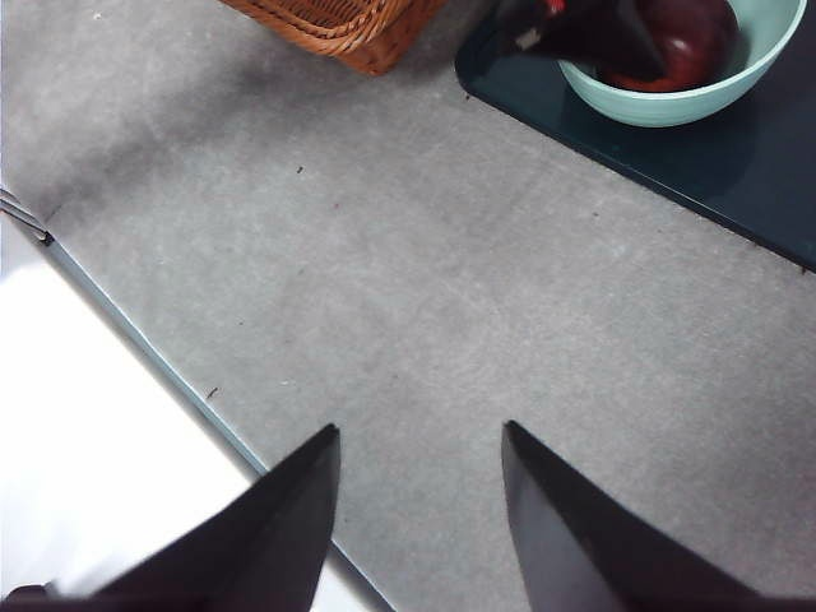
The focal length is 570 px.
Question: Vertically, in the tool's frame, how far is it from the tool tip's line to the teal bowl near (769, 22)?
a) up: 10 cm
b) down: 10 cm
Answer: a) up: 10 cm

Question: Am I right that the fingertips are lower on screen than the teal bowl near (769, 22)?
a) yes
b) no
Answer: a) yes

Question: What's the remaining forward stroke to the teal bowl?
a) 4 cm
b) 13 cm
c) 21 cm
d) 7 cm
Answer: c) 21 cm

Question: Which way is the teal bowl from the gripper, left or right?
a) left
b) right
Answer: b) right

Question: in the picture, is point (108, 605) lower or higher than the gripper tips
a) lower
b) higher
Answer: a) lower

